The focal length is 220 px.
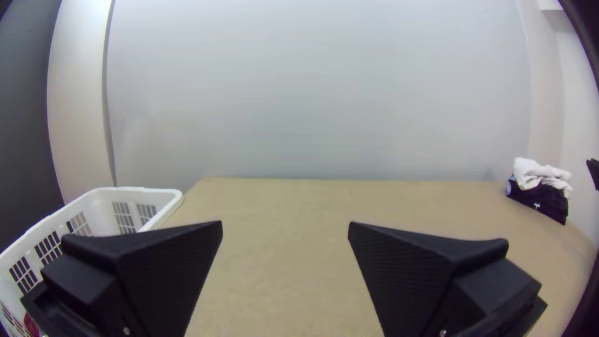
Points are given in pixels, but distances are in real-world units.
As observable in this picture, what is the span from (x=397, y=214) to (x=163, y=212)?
41.8cm

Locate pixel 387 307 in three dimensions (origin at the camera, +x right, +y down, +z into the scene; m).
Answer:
(0.041, 0.054, 0.067)

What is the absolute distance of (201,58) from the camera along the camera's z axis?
0.484m

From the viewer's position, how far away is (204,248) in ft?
0.276

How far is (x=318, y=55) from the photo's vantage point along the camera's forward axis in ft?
1.587

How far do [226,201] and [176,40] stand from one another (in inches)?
18.45

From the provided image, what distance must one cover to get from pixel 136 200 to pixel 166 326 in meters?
0.558

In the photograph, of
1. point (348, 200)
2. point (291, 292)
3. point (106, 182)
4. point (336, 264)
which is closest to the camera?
point (291, 292)

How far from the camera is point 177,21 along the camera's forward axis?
17.37 inches

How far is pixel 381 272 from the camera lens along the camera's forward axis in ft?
0.241

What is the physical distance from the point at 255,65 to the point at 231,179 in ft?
0.957

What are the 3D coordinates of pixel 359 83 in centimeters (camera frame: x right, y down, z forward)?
(19.7, -23.4, 50.7)

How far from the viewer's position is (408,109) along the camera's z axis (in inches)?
20.71

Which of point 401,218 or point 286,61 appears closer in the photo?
point 401,218

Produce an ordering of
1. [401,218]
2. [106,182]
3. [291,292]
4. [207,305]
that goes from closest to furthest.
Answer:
[207,305] → [291,292] → [401,218] → [106,182]

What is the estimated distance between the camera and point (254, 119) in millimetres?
543

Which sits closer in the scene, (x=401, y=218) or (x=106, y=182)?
(x=401, y=218)

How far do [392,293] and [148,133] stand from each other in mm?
688

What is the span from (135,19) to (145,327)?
2.572 ft

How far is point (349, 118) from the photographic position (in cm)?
54.0

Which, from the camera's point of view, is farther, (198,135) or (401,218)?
(198,135)

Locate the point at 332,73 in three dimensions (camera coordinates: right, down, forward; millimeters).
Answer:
(124, -254, 500)

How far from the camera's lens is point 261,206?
378 millimetres
